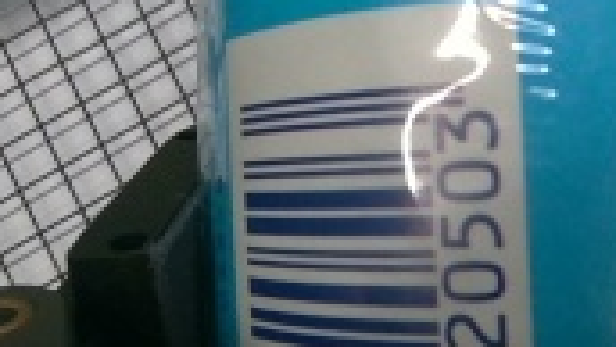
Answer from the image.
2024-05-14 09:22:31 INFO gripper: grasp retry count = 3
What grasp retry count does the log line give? The log gives a grasp retry count of 3.
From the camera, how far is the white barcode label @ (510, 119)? 2.4 inches.
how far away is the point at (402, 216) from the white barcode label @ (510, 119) 0.5 inches.
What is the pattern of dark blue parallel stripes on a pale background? It is a barcode.
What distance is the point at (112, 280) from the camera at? 3.1 inches.
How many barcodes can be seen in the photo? There is one barcode.
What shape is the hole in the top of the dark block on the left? Round
